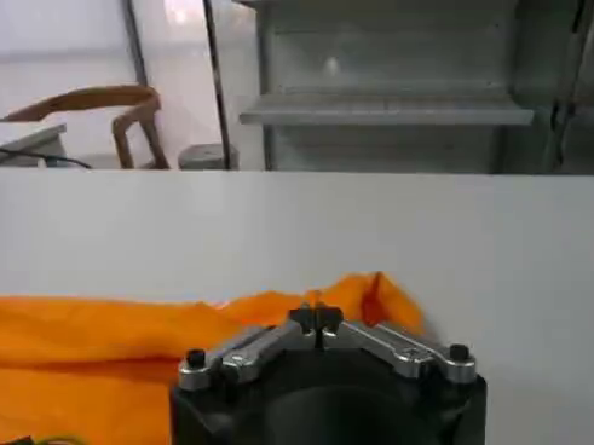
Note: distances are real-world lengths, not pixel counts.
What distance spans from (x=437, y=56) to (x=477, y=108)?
0.357 metres

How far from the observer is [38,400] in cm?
27.1

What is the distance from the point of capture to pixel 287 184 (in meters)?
0.593

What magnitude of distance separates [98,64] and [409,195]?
2021mm

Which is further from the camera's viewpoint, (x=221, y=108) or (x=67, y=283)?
(x=221, y=108)

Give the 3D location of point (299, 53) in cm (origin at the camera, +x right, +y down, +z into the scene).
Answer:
(1.0, -65.0, 155.6)

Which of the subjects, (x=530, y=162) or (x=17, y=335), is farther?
(x=530, y=162)

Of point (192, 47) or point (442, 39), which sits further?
point (192, 47)

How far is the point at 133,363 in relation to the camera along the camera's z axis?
295mm

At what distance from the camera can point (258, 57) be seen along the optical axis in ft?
5.125

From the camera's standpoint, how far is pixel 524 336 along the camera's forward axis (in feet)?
0.961

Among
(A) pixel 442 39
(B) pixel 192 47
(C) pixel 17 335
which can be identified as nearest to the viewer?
(C) pixel 17 335

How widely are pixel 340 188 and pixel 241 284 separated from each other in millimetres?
245

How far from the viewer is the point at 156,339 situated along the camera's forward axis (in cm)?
30.1

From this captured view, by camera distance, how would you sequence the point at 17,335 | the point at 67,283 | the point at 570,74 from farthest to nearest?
the point at 570,74
the point at 67,283
the point at 17,335

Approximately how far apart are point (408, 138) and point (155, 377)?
1.465 metres

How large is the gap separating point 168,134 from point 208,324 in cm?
195.5

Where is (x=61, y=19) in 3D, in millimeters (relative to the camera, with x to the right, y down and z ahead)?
(-1140, -978, 1958)

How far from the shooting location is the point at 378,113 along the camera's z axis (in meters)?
1.226

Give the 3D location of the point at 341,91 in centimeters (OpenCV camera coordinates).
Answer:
(16.9, -49.2, 151.1)

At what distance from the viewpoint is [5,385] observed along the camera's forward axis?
11.23 inches

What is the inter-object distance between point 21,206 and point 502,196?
670mm

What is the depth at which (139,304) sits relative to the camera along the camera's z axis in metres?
0.353
